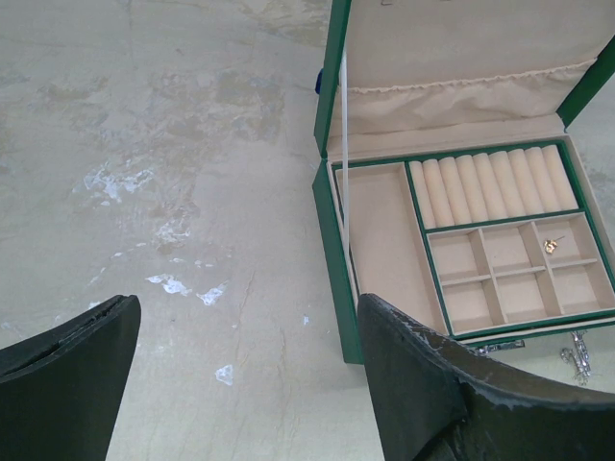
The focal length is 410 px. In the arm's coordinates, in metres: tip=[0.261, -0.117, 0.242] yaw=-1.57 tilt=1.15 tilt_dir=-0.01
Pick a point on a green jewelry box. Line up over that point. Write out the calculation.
Green jewelry box: at (473, 237)
Spot straight below the gripper: (250, 344)
Error right in the picture ≈ 0.186 m
Error up in the picture ≈ 0.084 m
Picture right, in the arm's axes = (cos(yaw), sin(yaw)) = (cos(-1.57), sin(-1.57)) = (0.001, -1.000)
Picture up, in the arm's axes = (-sin(yaw), cos(yaw)) = (1.000, 0.001)
Move = error right × picture right + error up × picture up = 0.186 × (0.001, -1.000) + 0.084 × (1.000, 0.001) = (0.084, -0.186) m
Target = tip + move = (0.261, -0.117) + (0.084, -0.186) = (0.345, -0.303) m
Length of the move = √(0.084² + (-0.186)²) = 0.204 m
Lined up before the move (within 0.02 m)? 0.204 ≥ 0.02, so no
